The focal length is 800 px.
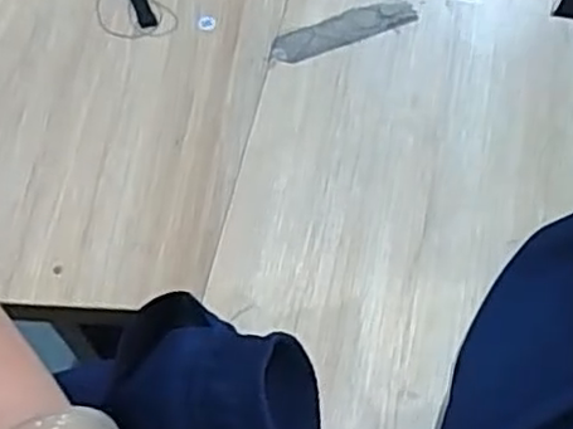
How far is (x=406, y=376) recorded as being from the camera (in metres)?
0.405

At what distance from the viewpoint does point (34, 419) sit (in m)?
0.289

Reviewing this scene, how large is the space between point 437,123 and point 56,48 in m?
0.270

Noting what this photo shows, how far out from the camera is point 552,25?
52.5 centimetres

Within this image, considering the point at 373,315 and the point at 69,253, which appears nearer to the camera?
the point at 373,315

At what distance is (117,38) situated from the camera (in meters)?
0.583

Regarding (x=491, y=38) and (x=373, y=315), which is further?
(x=491, y=38)

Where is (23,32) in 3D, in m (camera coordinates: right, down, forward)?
(-0.175, -0.124, 0.580)

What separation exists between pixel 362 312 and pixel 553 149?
15.5 centimetres

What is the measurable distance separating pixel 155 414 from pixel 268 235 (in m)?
0.134

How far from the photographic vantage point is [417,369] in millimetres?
406

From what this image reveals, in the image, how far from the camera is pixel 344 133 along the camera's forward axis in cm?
48.4

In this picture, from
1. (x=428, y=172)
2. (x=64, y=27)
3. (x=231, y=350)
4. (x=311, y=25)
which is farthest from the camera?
(x=64, y=27)

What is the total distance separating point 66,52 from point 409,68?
0.779ft

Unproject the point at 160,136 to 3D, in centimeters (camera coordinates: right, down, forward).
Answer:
(-8.0, -5.1, 54.1)

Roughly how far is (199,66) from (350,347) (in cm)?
25.5

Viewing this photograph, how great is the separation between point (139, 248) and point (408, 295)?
0.560 ft

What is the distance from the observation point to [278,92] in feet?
1.668

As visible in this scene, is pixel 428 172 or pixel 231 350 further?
pixel 428 172

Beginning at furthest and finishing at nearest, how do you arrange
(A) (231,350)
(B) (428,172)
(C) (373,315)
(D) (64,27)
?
(D) (64,27) → (B) (428,172) → (C) (373,315) → (A) (231,350)

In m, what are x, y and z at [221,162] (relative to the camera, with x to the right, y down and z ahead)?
(-0.040, -0.033, 0.530)

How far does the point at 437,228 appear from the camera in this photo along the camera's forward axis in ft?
1.476

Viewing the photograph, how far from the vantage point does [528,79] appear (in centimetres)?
49.6
